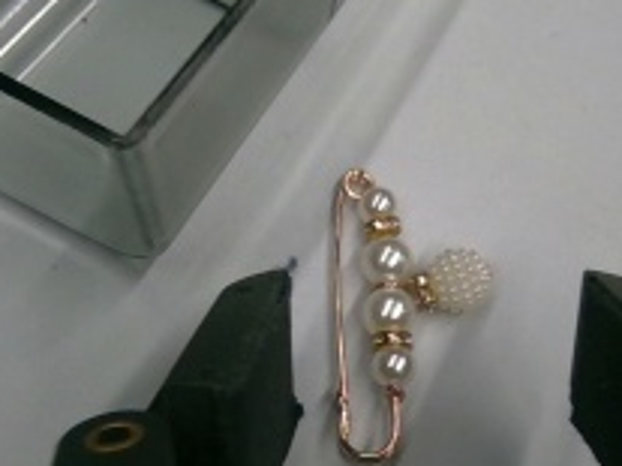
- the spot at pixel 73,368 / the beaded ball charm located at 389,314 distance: 56 millimeters.
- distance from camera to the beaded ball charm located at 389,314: 117 millimeters.
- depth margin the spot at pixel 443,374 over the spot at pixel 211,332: 40 millimeters.
